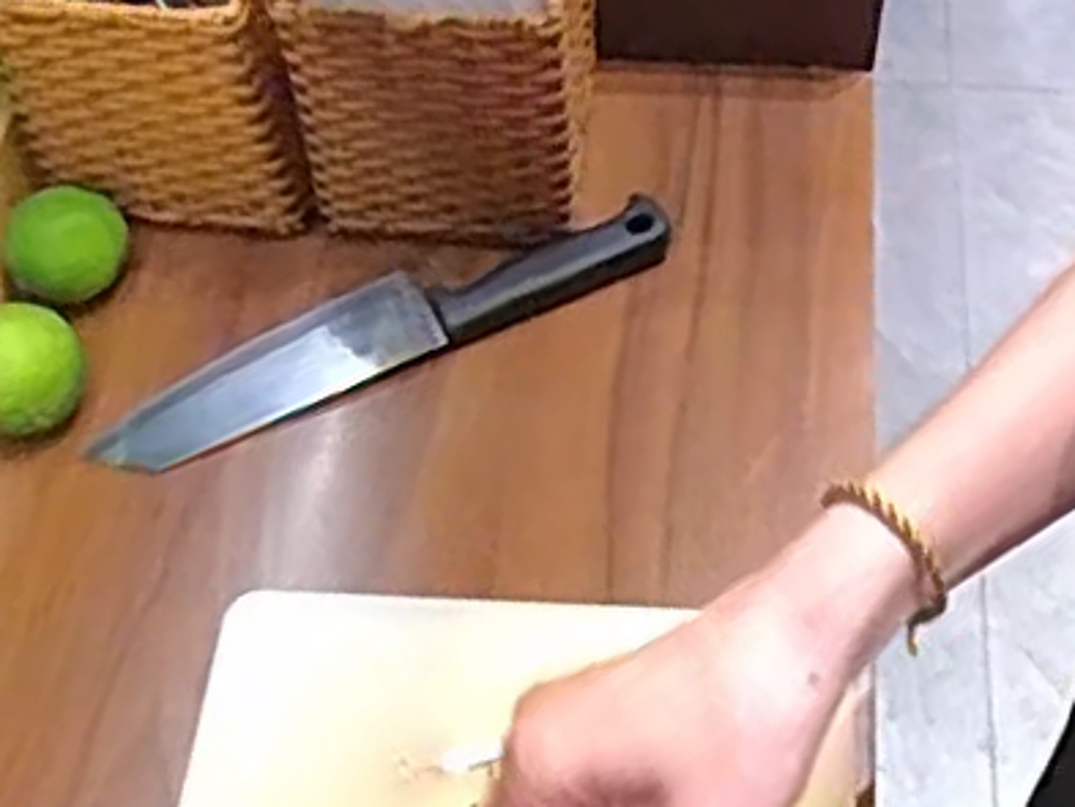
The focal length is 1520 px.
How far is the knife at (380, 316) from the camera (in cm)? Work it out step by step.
Edge pixels: (89, 454), (663, 211)
True size across the line of sight ≈ 28.1 cm
Size in the image = √((663 − 89)² + (454 − 211)²) = 623 px
Distance = focal length × true size ÷ size in the image = 1520 × 28.1 ÷ 623 = 68.6 cm
